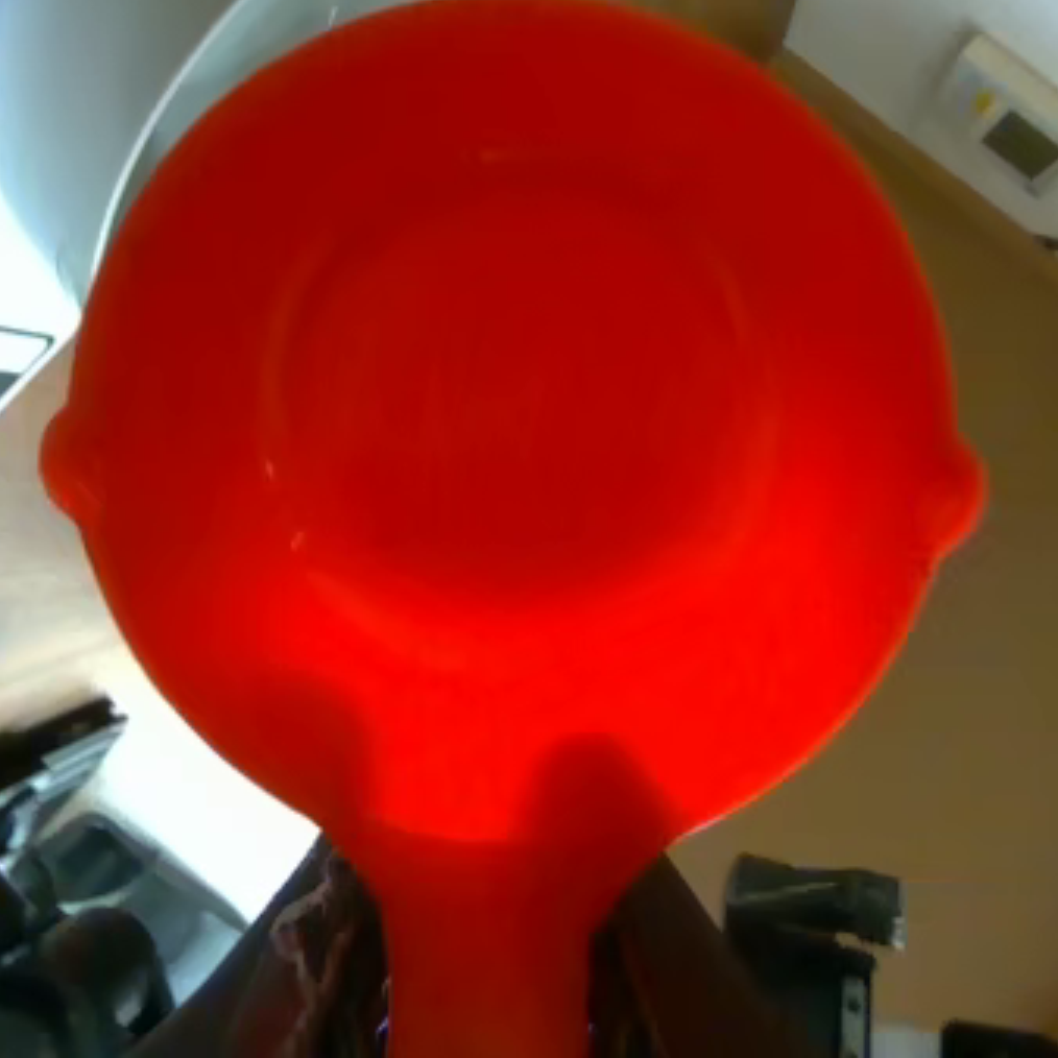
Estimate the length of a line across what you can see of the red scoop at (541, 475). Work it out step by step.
Physical size: about 7.3 cm
Endpoints: (274, 68), (751, 796)
Size in the image = sqrt((751 - 274)^2 + (796 - 68)^2) = 870 px
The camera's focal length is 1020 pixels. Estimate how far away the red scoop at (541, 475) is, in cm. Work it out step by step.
Distance from the camera = focal length * physical size / size in the image = 1020 * 7.3 / 870 = 8.6 cm
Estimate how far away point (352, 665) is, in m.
0.09
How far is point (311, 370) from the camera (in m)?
0.09
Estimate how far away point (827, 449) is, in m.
0.09
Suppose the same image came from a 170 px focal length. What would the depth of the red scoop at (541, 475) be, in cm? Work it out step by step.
Distance from the camera = focal length * physical size / size in the image = 170 * 7.3 / 870 = 1.4 cm
